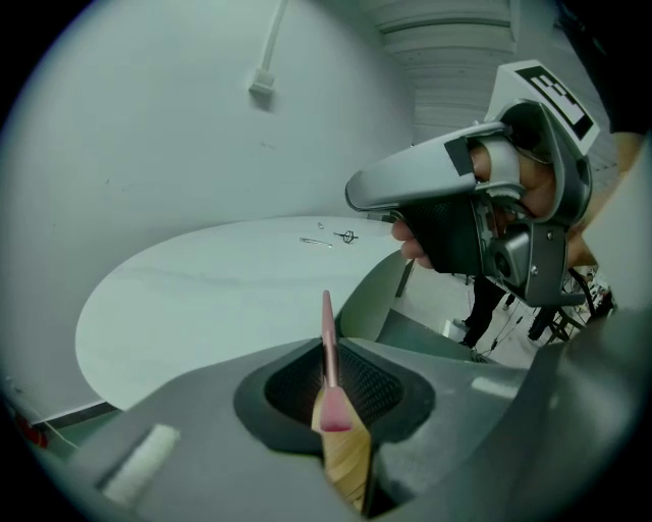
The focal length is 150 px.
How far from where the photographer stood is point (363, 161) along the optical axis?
3.270 feet

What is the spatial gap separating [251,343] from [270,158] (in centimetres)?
69.1

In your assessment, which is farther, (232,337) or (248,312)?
(248,312)

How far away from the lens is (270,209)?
0.652 m

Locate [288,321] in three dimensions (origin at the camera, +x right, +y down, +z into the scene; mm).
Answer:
(-43, 66, 163)

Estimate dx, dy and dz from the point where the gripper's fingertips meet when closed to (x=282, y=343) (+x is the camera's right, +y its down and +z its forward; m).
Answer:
(-0.052, 0.025, 0.027)

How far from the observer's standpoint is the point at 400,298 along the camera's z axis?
199.9 cm

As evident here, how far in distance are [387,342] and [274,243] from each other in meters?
1.144

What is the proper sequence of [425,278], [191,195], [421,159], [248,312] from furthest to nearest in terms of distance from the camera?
1. [425,278]
2. [191,195]
3. [248,312]
4. [421,159]

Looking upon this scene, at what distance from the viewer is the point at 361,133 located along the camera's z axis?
86.7 cm

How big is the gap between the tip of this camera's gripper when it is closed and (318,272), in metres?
0.163

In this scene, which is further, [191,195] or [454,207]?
[191,195]

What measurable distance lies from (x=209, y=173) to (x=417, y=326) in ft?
5.714

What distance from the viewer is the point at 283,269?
0.264m

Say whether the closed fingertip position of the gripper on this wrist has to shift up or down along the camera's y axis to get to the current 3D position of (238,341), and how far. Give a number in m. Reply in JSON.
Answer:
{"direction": "down", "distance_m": 0.024}

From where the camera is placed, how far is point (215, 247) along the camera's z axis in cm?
32.7

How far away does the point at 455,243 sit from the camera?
0.268 ft

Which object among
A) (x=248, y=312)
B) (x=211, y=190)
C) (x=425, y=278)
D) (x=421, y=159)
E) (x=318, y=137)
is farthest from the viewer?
(x=425, y=278)

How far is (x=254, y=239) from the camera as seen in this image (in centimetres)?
39.8

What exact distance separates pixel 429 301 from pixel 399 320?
1.054 m

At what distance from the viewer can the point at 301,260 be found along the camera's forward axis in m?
0.305

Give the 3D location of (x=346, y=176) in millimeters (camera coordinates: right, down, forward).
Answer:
(129, -576, 939)

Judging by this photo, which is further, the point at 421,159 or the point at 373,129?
the point at 373,129

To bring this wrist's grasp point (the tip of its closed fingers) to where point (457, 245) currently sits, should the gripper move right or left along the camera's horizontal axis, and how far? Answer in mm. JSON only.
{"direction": "right", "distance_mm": 76}

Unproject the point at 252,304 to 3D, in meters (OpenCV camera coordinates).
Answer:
(-0.095, 0.052, 0.179)

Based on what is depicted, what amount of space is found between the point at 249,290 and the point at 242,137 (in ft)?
1.966

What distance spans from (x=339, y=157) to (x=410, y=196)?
97.5 cm
